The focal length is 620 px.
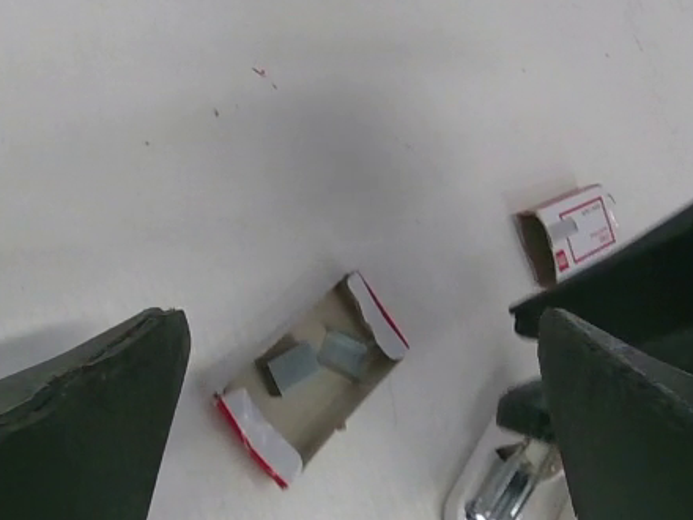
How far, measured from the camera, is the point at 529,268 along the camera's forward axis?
30.8 cm

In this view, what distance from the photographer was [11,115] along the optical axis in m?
0.184

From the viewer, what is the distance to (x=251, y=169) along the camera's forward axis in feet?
0.747

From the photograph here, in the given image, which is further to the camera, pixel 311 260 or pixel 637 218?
pixel 637 218

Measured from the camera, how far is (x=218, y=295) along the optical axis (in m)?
0.210

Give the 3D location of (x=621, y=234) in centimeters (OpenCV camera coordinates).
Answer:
(16.5, -1.6, 36.6)

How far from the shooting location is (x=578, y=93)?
1.216 feet

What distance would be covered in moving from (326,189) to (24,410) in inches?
6.72

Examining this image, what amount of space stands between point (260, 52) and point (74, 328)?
126 mm

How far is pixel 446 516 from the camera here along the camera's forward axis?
244 millimetres

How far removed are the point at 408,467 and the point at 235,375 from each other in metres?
0.081

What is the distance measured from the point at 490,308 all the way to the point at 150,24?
0.185 meters

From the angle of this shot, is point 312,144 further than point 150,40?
Yes

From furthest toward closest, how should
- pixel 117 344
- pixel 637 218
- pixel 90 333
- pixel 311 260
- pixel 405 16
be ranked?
1. pixel 637 218
2. pixel 405 16
3. pixel 311 260
4. pixel 90 333
5. pixel 117 344

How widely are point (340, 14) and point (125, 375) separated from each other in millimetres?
206

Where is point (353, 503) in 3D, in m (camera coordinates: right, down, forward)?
(0.003, 0.088, 0.223)

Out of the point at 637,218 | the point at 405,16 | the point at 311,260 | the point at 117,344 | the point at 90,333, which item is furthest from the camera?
the point at 637,218

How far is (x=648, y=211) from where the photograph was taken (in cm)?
38.9

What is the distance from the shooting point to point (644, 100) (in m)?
0.420

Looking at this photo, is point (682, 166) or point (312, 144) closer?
point (312, 144)

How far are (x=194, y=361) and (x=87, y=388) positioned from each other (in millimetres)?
102

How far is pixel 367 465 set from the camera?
230mm

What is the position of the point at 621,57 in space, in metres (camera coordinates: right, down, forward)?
(0.188, -0.138, 0.413)
